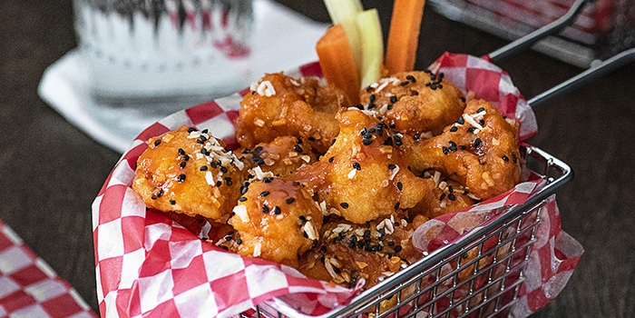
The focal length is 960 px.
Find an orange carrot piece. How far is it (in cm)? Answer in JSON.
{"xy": [338, 62], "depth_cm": 43.6}
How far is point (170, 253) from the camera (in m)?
0.36
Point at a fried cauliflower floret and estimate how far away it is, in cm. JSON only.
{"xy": [364, 171], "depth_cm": 36.6}
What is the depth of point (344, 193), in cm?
36.5
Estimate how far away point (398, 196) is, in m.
0.37
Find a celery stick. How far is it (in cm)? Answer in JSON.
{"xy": [370, 46], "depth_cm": 44.3}
